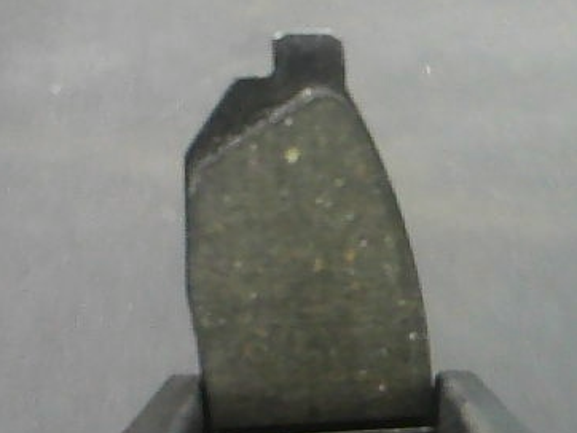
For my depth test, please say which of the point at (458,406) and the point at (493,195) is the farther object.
The point at (493,195)
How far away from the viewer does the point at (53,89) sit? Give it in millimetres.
About 559 millimeters
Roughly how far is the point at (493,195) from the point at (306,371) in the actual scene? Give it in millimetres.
About 394 millimeters
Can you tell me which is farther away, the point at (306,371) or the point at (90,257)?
The point at (90,257)
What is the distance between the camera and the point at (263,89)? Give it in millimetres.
About 121 millimeters
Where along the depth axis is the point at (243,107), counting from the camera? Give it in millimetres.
About 121 millimeters
